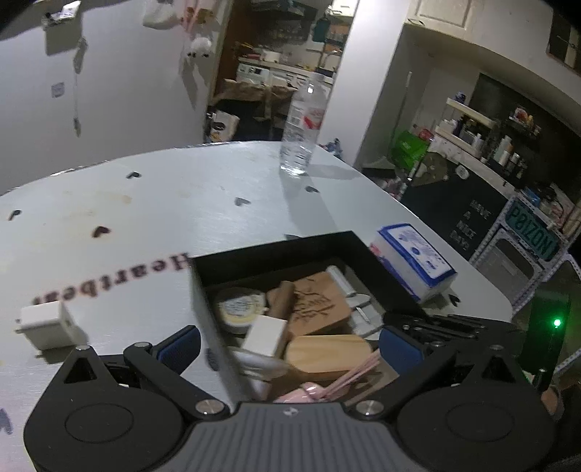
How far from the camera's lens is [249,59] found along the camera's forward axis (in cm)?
225.0

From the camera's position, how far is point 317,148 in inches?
28.09

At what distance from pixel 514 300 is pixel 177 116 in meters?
1.862

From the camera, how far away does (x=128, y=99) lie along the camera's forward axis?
77.1cm

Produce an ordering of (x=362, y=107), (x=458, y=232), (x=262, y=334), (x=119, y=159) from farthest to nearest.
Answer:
(x=362, y=107) → (x=458, y=232) → (x=119, y=159) → (x=262, y=334)

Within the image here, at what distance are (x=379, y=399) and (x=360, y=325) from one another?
228mm

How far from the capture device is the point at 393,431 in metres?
0.050

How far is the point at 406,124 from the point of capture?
5.593ft

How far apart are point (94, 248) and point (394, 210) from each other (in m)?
0.556

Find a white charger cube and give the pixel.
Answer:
(47, 323)

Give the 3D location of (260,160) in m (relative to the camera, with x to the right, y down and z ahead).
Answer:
(-0.065, -0.232, 0.569)

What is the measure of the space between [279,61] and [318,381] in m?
2.870

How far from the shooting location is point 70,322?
197mm

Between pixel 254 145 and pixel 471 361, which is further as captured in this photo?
pixel 254 145

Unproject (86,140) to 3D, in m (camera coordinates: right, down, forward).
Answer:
(-0.801, -0.491, 0.762)

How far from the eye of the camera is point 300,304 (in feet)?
0.913

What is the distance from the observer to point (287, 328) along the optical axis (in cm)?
24.7

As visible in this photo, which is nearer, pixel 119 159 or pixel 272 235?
pixel 272 235
